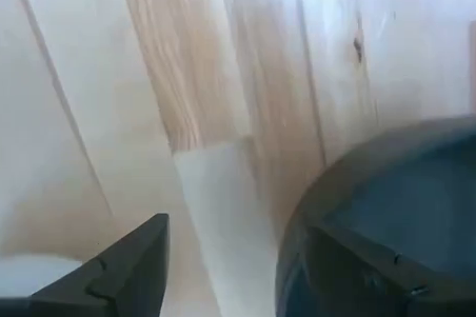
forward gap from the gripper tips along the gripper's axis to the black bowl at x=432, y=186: 6.7 cm
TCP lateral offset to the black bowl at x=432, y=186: Right: 11.1 cm
